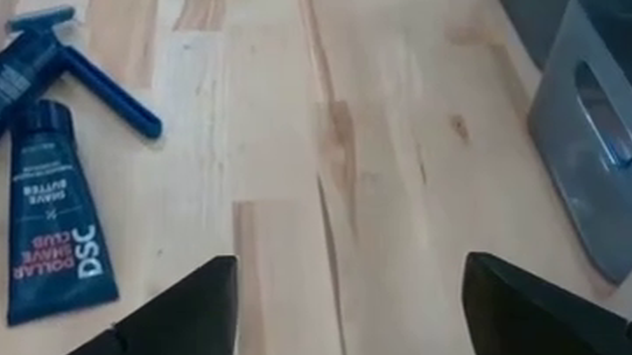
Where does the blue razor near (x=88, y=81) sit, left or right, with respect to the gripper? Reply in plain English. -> Aligning the TCP with the blue razor near (x=88, y=81) requires a shift to the left.
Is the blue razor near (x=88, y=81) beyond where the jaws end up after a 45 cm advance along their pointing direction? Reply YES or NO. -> NO.
